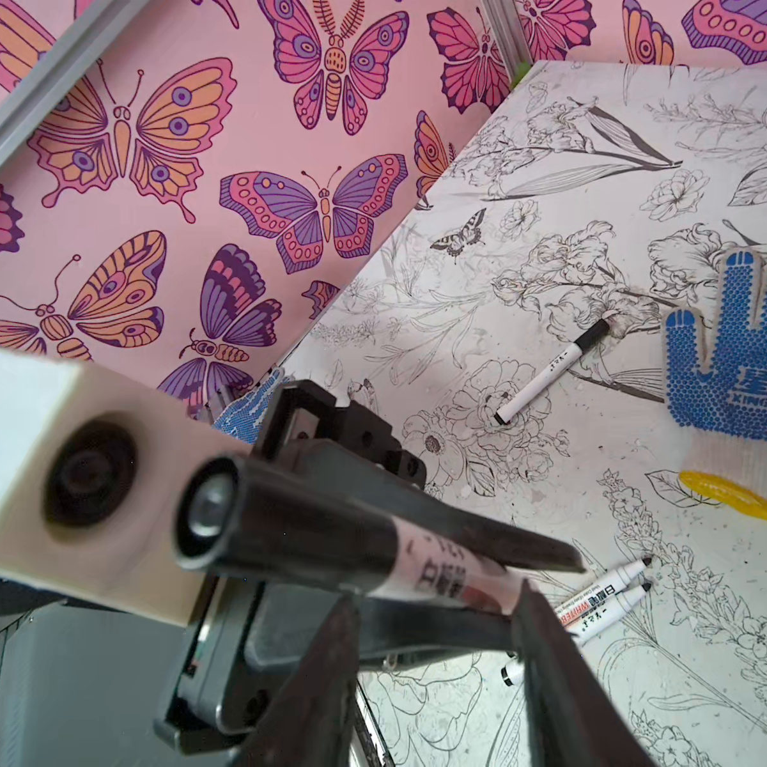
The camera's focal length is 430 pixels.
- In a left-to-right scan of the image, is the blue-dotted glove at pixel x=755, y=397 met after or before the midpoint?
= after
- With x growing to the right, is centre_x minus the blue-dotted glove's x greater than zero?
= no
